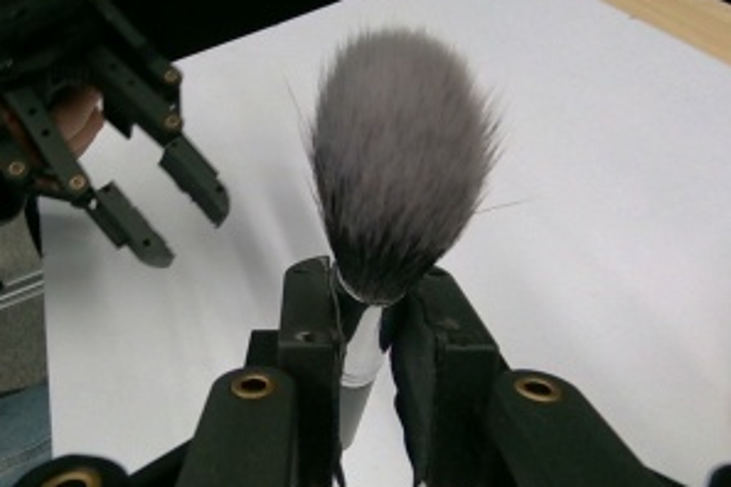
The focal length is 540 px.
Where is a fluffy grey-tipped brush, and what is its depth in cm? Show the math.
Pixel: (402, 131)
Edge pixels: (313, 167), (491, 167)
Size in pixels = 491 - 313 = 178 px
Physical size ~ 2.3 cm
Depth = focal length * physical size / size in pixels = 540 * 2.3 / 178 = 7.0 cm
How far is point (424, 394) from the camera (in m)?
0.08
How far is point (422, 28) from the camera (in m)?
0.48
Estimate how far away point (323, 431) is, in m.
0.08
